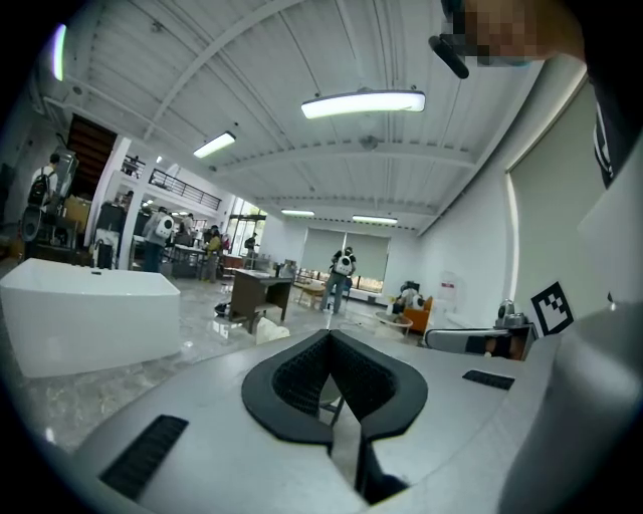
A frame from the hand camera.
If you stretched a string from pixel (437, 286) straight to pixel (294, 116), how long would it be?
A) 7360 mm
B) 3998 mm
B) 3998 mm
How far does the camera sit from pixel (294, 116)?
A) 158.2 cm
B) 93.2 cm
A) 158.2 cm
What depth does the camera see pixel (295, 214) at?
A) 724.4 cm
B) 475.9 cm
B) 475.9 cm
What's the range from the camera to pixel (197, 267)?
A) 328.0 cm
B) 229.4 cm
A) 328.0 cm
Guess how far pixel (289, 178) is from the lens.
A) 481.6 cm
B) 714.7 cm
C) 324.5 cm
C) 324.5 cm
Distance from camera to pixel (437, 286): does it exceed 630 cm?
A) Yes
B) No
B) No
